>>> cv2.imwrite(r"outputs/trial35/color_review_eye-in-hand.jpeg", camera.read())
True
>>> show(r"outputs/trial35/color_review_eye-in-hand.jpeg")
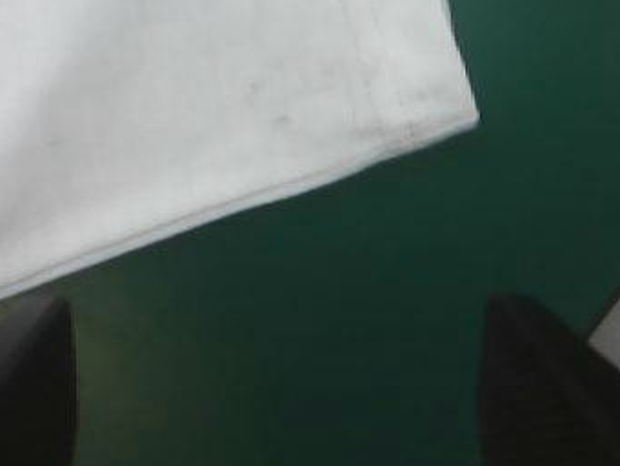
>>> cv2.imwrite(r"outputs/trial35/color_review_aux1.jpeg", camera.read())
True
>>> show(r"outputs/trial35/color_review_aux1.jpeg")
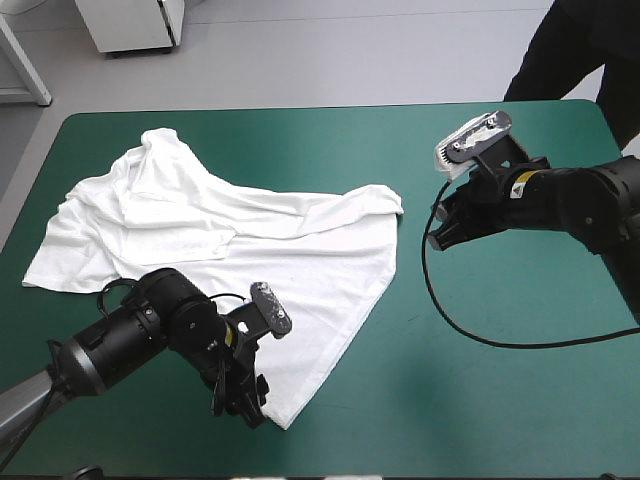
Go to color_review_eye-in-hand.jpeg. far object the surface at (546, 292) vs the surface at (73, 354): The surface at (546, 292).
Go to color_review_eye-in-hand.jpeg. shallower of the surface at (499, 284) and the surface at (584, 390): The surface at (584, 390).
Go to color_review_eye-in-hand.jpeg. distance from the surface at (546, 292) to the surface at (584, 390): 14 cm.
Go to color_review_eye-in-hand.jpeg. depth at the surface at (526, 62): 21 cm.
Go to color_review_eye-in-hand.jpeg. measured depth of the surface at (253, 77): 20 cm.
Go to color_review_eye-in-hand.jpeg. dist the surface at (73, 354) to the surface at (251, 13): 10 cm.
